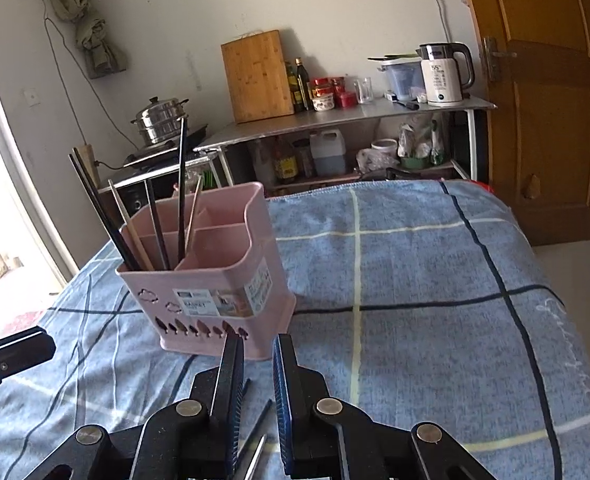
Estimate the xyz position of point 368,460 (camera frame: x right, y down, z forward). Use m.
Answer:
(0.018, 0.047, 0.057)

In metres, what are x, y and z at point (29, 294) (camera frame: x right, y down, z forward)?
(-2.289, 0.441, 2.092)

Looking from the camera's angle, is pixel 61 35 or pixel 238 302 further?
pixel 61 35

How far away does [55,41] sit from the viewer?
1.070 metres

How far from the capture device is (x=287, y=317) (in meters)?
0.329

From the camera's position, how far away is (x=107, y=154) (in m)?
1.477

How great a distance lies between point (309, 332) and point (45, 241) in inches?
57.06

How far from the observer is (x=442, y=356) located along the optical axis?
0.244 meters

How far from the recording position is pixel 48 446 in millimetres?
212

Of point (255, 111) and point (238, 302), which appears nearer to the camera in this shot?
point (238, 302)

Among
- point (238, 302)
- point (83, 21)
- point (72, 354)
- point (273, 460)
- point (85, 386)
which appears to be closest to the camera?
point (273, 460)

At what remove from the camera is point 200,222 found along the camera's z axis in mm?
317

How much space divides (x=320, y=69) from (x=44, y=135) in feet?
4.382

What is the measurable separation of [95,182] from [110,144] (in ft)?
0.925

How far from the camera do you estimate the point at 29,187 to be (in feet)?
3.497

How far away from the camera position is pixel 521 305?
26.0cm

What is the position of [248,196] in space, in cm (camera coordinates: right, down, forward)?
(-4.5, -4.2, 30.9)

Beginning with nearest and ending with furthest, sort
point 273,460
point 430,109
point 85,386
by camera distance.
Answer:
point 273,460 → point 85,386 → point 430,109

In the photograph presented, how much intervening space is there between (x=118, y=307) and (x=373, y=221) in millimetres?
396

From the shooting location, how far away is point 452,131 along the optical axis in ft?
4.470

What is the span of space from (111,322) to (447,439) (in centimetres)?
43.7

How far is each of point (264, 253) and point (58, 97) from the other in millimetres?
1569

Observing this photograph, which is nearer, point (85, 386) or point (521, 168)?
point (85, 386)
